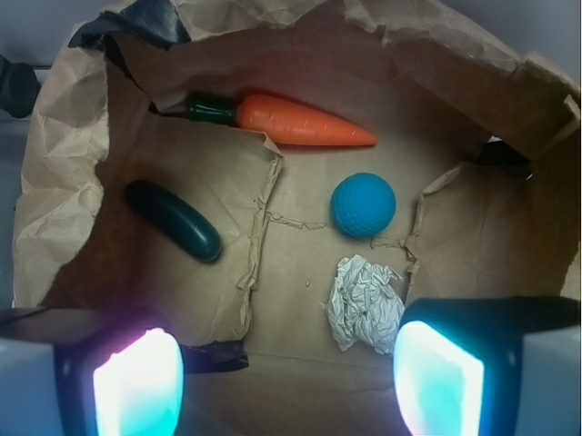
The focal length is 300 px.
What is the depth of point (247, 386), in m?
0.193
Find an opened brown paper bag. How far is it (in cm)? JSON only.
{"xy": [63, 182], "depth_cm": 10.1}
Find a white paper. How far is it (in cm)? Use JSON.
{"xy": [366, 302], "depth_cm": 16.8}
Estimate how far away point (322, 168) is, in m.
0.211
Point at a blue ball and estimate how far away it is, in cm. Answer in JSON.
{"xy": [363, 205], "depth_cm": 17.4}
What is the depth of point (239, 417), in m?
0.191
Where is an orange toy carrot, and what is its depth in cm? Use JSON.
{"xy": [304, 121], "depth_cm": 19.3}
